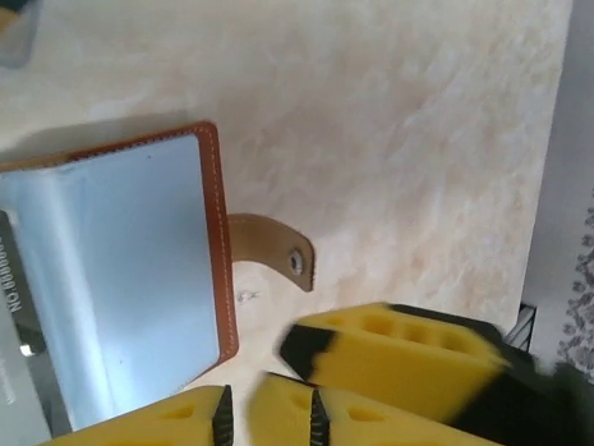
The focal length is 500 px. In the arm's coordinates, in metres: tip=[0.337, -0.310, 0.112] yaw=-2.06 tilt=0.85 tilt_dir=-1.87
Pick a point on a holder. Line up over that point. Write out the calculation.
Holder: pixel (156, 288)
Going straight down, the gripper lands at: (56, 283)
Offset right in the picture ≈ 0.034 m
Offset up in the picture ≈ -0.013 m
Picture right, in the arm's axes = (cos(yaw), sin(yaw)) = (cos(-2.06), sin(-2.06)) = (-0.470, -0.883)
Picture up, in the arm's axes = (-sin(yaw), cos(yaw)) = (0.883, -0.470)
Move = offset right · picture right + offset up · picture up = 0.034 · (-0.470, -0.883) + (-0.013) · (0.883, -0.470) = (-0.027, -0.024) m
Goal = tip + move = (0.337, -0.310) + (-0.027, -0.024) = (0.310, -0.334) m
Distance to move = √((-0.027)² + (-0.024)²) = 0.036 m
Already lined up (within 0.02 m)? 0.036 ≥ 0.02, so no
